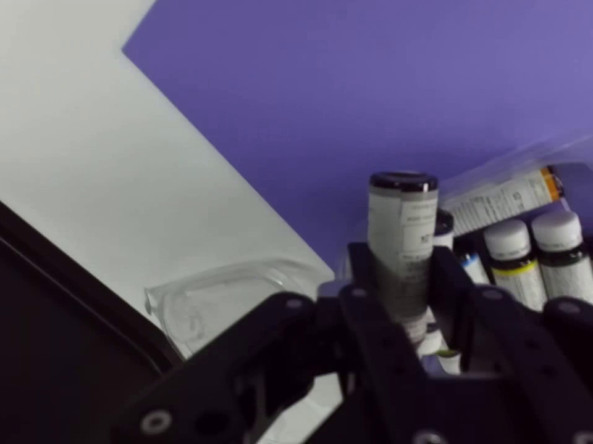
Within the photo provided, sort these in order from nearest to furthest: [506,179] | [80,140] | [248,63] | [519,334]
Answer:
1. [519,334]
2. [506,179]
3. [248,63]
4. [80,140]

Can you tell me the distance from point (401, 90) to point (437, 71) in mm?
20

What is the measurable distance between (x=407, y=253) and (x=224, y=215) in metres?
0.169

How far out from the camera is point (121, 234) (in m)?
0.326

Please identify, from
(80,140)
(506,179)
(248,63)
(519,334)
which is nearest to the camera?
(519,334)

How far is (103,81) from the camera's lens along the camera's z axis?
0.918 ft

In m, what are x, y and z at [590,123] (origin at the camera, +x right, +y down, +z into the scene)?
(0.147, -0.050, 0.220)

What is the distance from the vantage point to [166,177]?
297mm

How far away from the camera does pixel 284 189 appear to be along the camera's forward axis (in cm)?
27.7

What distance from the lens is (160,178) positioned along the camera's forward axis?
0.298m

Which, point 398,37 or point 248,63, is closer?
point 398,37

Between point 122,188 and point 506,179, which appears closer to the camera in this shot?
point 506,179

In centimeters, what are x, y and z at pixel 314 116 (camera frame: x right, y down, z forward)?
(1.0, -5.9, 25.5)

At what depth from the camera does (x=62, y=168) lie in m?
0.314

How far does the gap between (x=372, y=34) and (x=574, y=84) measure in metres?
0.102

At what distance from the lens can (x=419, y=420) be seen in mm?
72

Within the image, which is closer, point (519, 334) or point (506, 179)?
point (519, 334)

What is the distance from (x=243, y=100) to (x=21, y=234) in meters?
0.198

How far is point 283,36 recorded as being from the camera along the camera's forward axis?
24.1cm

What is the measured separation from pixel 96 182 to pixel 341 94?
0.178m

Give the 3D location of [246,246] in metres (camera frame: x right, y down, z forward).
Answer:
(-0.033, 0.017, 0.305)

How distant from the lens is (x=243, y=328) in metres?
0.109

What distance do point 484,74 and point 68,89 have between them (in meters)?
0.244
